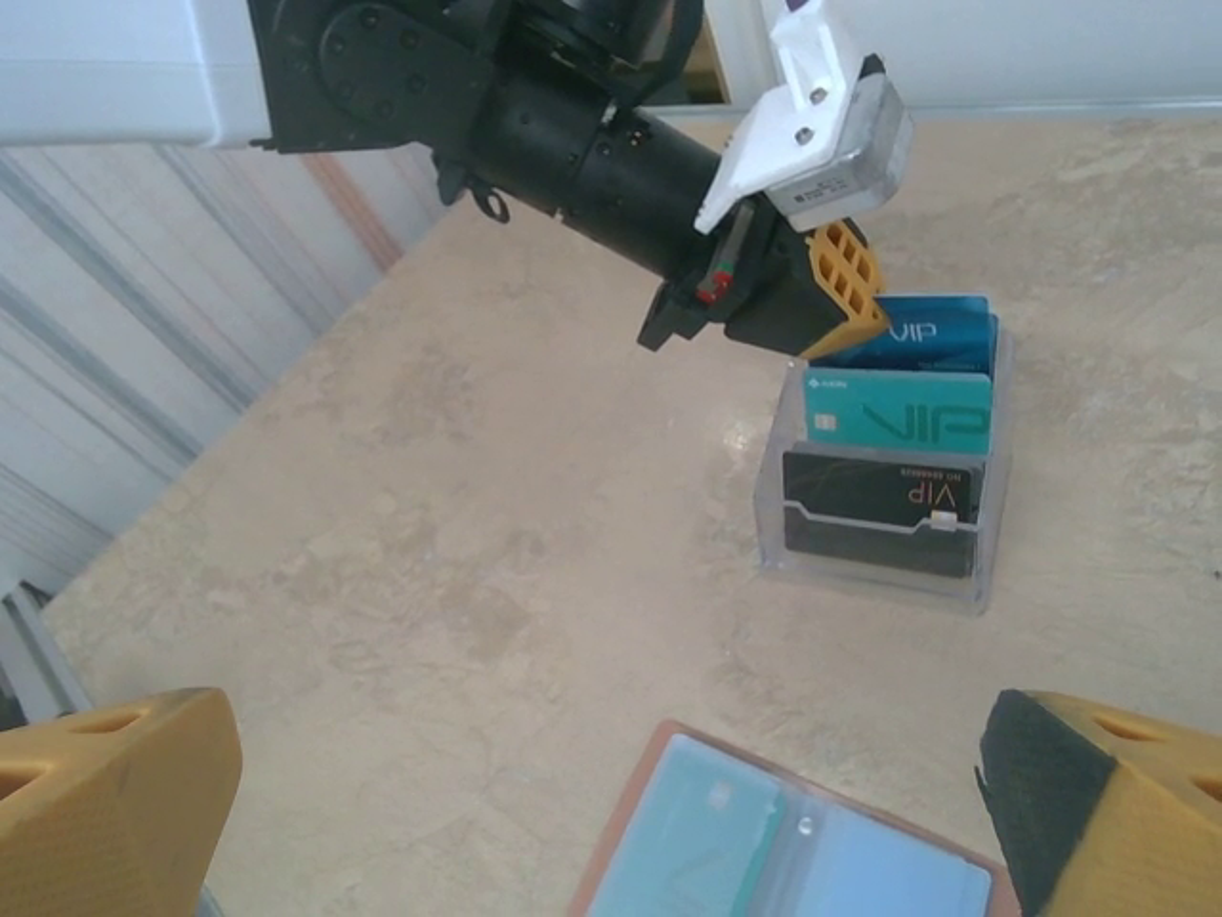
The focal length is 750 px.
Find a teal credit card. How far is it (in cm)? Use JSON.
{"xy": [875, 409], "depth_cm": 36.3}
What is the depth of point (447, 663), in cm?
43.4
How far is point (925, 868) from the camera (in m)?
0.282
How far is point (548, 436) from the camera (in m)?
0.524
